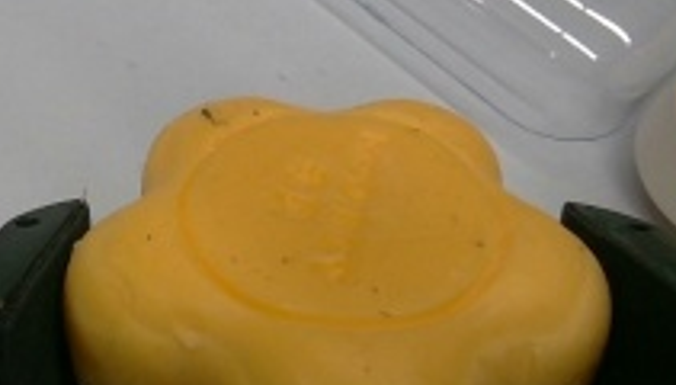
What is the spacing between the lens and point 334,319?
6.8 centimetres

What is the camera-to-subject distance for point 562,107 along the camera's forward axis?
0.183m

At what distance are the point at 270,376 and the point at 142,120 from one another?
0.366ft

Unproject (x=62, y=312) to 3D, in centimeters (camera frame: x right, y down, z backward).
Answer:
(-3.2, 1.4, -7.7)

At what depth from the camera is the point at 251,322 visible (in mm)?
67

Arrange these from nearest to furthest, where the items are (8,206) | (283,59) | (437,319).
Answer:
1. (437,319)
2. (8,206)
3. (283,59)

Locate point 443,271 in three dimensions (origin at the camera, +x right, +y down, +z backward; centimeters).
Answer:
(1.1, 0.8, -7.3)

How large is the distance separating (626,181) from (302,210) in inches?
4.81

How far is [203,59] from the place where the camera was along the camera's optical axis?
0.174m

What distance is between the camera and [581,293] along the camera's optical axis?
3.04 inches

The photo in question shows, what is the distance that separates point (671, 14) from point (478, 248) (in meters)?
0.161

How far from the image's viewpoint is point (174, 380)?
68mm

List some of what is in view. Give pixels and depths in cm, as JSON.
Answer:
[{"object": "flower-shaped yellow soap bar", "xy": [338, 319], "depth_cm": 6.8}]

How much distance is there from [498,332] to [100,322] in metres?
0.041

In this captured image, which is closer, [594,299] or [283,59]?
[594,299]

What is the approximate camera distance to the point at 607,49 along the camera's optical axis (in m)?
0.195

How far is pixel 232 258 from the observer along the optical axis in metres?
0.072
